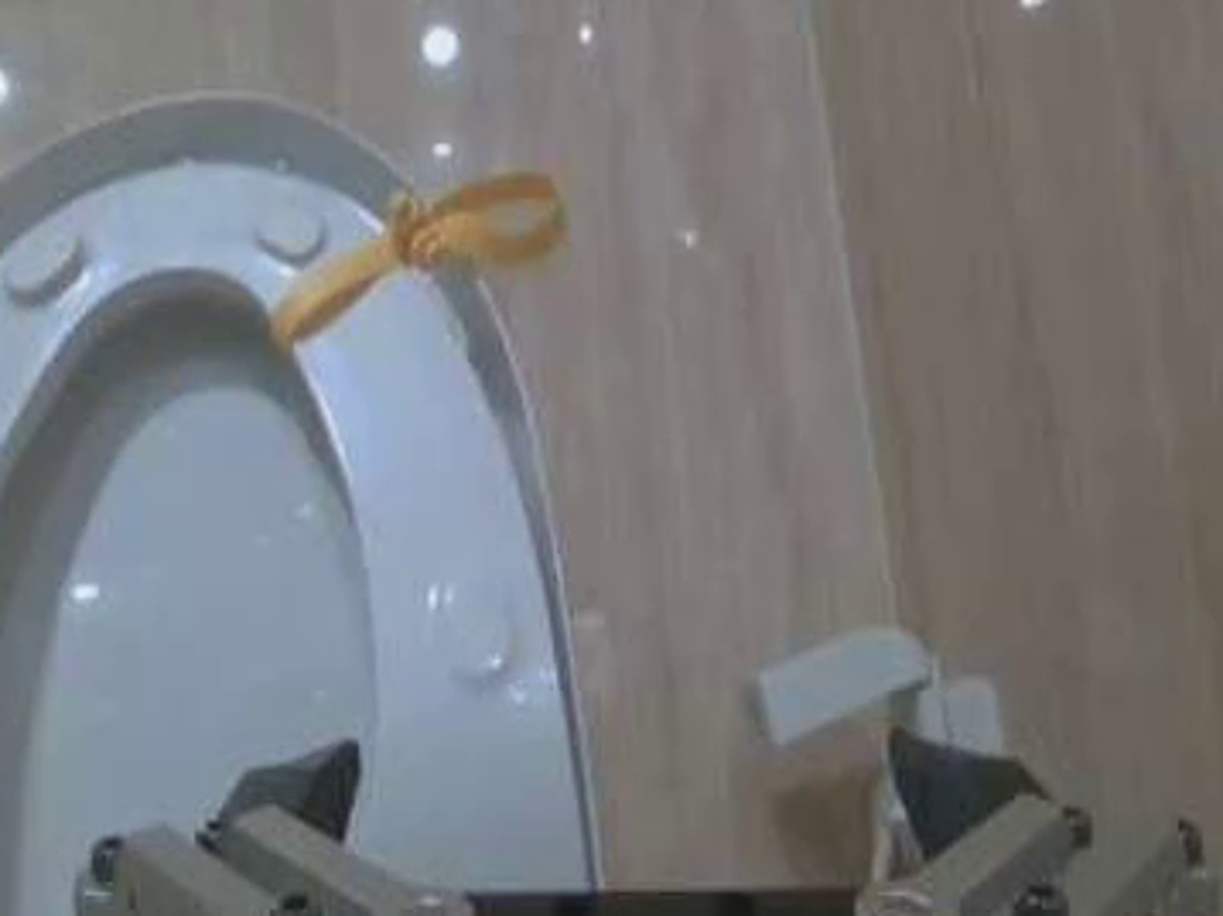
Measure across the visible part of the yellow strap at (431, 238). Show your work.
Physical span ≈ 14.3 cm
Edge pixels: (290, 290), (557, 193)
Span in pixels = √((557 − 290)² + (290 − 193)²) = 284 px
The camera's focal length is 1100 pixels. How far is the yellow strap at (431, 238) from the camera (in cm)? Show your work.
Depth = focal length × physical span ÷ span in pixels = 1100 × 14.3 ÷ 284 = 55.4 cm
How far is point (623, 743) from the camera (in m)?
0.79
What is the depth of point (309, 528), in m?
0.56
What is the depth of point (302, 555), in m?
0.56
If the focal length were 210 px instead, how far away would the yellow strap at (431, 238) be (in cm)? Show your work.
Depth = focal length × physical span ÷ span in pixels = 210 × 14.3 ÷ 284 = 10.6 cm
